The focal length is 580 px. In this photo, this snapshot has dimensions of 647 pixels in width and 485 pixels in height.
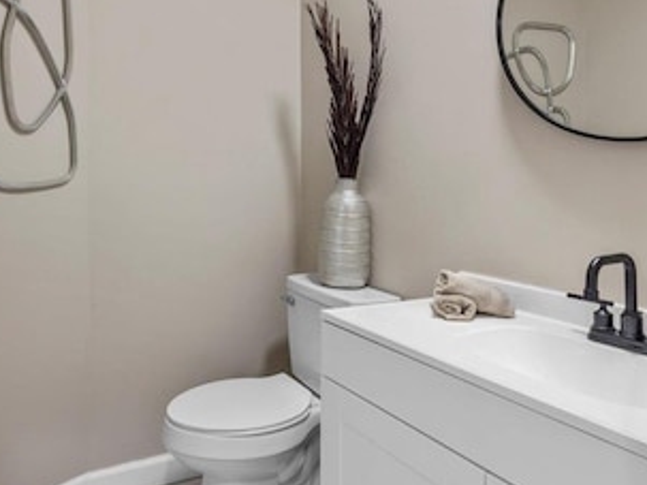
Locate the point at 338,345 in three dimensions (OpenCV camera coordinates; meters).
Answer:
(0.02, 0.25, 1.49)

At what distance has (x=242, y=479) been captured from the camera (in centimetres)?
182

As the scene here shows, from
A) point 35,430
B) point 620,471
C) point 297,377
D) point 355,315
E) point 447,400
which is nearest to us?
point 620,471

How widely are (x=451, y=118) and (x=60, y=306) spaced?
4.60ft

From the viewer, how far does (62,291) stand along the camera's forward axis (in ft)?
6.22

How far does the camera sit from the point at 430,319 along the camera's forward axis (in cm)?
153

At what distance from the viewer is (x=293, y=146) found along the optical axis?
2.44 meters

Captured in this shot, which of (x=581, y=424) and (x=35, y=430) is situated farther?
(x=35, y=430)

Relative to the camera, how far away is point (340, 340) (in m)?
1.49

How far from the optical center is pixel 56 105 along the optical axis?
5.87ft

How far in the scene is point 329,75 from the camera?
2.10m

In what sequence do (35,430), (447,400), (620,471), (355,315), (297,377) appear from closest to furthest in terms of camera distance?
(620,471) < (447,400) < (355,315) < (35,430) < (297,377)

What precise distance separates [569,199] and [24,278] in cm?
157

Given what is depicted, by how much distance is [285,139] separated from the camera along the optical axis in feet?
7.95

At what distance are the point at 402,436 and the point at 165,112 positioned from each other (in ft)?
4.64

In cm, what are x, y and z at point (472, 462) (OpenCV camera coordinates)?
(25, 39, 118)

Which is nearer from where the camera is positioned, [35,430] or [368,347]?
[368,347]

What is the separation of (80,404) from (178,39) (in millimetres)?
1401

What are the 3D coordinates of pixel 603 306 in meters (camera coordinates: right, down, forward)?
(0.57, 0.13, 1.40)

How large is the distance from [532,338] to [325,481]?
0.62 meters

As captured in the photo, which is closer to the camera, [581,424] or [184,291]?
[581,424]

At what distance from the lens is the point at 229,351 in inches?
92.3

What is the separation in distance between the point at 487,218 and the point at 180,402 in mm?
1088
